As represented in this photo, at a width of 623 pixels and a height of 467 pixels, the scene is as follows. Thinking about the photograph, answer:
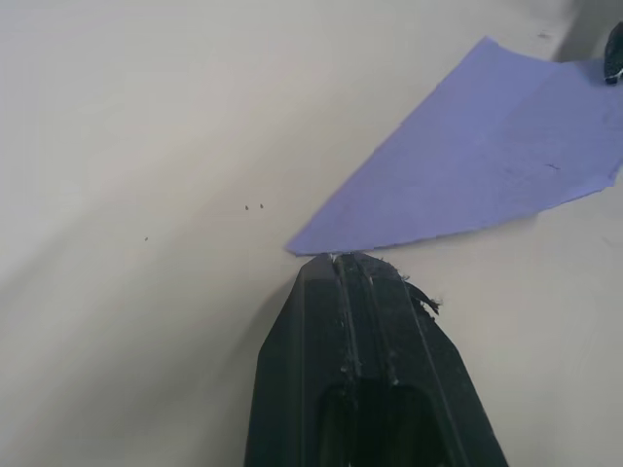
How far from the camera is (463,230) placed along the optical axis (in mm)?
109

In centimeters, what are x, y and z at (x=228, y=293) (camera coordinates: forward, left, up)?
(9.6, 2.1, -1.5)

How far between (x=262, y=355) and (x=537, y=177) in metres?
0.101

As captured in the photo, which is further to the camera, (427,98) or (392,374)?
(427,98)

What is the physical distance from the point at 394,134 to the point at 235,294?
0.244ft

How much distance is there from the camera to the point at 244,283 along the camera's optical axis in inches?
3.85

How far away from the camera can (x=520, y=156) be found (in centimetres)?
12.3

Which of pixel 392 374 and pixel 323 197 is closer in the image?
pixel 392 374

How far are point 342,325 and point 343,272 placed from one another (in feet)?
0.046

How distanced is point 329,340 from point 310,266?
23mm

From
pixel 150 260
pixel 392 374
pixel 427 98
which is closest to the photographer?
pixel 392 374

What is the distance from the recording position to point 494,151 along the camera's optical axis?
12.5 cm

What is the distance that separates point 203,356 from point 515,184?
0.331 ft

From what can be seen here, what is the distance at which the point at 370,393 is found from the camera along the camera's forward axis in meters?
0.057

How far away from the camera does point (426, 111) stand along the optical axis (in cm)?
13.6

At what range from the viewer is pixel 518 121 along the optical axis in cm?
13.4

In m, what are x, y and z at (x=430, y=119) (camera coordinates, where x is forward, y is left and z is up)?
(0.133, -0.041, 0.039)

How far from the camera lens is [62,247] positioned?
0.317ft

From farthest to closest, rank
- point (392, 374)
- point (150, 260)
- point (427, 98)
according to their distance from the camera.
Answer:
point (427, 98), point (150, 260), point (392, 374)

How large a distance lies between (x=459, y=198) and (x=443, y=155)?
0.018 meters

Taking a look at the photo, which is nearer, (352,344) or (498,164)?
(352,344)

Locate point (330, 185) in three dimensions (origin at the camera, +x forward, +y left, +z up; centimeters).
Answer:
(11.5, -0.6, 1.4)

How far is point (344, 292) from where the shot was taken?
7.0 cm
